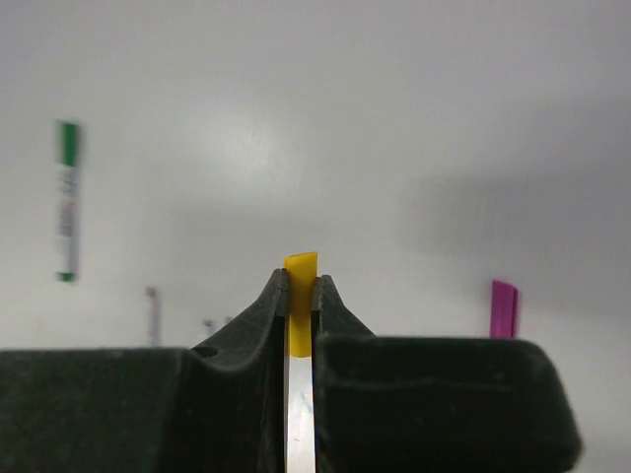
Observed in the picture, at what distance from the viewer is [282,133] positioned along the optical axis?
0.28 meters

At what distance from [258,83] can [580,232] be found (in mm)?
233

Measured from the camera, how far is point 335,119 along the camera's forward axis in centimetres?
26.5

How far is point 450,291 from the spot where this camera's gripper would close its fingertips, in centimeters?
11.6

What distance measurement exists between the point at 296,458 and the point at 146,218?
10.30 inches

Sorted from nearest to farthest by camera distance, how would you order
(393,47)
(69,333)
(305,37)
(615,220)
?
(615,220) < (393,47) < (305,37) < (69,333)

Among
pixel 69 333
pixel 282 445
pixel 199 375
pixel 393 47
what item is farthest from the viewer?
pixel 69 333

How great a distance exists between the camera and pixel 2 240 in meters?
0.36

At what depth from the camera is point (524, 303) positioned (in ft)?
0.72

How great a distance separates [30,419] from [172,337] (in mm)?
282

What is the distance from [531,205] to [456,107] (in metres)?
0.07

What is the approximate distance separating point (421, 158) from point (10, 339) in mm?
382

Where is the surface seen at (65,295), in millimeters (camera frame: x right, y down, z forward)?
(-219, 52, 327)

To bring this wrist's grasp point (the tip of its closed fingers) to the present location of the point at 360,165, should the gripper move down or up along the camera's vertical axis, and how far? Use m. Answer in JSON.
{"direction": "up", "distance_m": 0.062}

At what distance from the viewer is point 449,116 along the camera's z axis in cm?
24.2

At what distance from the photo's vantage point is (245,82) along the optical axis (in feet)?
0.95

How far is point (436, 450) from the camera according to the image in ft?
0.09

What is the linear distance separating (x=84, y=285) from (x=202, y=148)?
0.15 m

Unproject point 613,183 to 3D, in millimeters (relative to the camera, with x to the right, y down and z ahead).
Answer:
(160, -27, 211)

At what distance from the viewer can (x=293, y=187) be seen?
27.0cm

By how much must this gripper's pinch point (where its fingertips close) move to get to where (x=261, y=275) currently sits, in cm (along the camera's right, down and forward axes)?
(-4.0, 1.2, 12.2)

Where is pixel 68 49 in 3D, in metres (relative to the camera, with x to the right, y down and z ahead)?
(-0.235, -0.170, 0.354)

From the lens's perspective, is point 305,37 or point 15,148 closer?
point 305,37

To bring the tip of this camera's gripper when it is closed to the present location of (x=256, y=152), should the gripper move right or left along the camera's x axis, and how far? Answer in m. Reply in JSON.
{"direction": "left", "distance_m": 0.045}

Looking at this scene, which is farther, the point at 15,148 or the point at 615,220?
the point at 15,148

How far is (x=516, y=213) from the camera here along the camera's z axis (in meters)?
0.23

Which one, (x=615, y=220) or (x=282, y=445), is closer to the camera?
(x=282, y=445)
